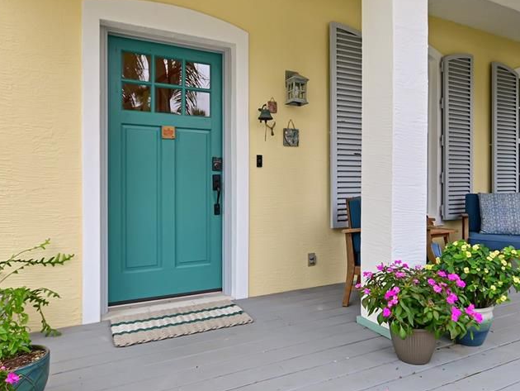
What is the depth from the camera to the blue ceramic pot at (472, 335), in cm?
220.5
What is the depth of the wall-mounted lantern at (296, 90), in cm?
320.1
